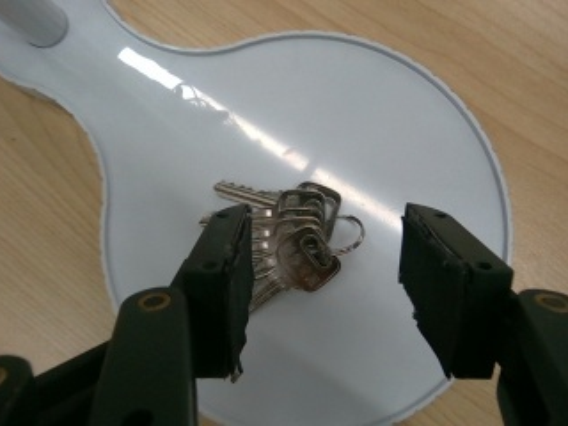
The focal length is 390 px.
Relative to the camera, the white stand near (416,116) sits at a depth of 0.16 meters.
The spot at (508,125) has a depth from the camera of 0.17 meters.
From where the picture was taken, the spot at (55,217) is about 0.18 meters away.
